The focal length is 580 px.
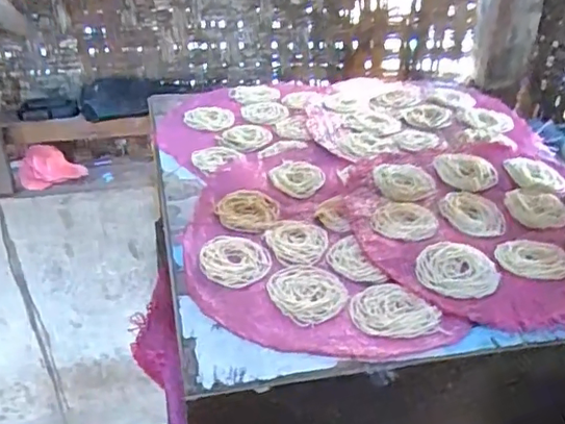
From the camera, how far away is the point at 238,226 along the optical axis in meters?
0.65

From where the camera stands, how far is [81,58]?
1104 millimetres

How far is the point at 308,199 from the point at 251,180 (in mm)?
76

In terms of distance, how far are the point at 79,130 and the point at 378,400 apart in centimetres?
78.4

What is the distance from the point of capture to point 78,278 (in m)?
1.20

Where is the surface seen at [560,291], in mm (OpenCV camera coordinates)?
(261, 75, 566)

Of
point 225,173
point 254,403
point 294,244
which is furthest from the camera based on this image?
point 225,173

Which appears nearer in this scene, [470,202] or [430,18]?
[470,202]

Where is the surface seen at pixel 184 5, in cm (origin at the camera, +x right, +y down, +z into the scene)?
(-18.7, -39.3, 110.4)

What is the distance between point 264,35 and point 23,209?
0.58 meters

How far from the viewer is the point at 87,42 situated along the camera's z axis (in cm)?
111.7

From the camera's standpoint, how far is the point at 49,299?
1205mm

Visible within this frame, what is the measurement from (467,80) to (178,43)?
0.59 m

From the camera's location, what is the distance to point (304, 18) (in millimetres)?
1134

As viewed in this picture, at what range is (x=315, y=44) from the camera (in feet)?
3.80

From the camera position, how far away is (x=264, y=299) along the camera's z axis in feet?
1.79

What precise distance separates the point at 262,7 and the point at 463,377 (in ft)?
2.72

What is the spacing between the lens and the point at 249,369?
1.579 feet

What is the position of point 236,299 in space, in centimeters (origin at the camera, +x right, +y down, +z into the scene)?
(-4.4, 8.2, 54.9)

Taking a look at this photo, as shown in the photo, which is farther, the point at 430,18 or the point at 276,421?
the point at 430,18

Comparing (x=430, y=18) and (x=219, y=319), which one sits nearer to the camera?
(x=219, y=319)

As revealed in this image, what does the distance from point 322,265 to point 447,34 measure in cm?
79.4

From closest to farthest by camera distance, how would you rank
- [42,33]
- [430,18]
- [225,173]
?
[225,173]
[42,33]
[430,18]
